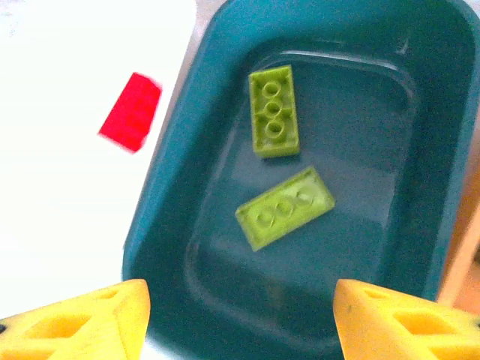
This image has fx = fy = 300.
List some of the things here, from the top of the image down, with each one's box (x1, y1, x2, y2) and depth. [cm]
1. teal plastic bin: [123, 0, 480, 360]; 22.0 cm
2. green lego brick: [249, 65, 300, 158]; 22.0 cm
3. red lego brick: [99, 73, 162, 152]; 24.3 cm
4. green lego brick: [236, 166, 335, 251]; 20.9 cm

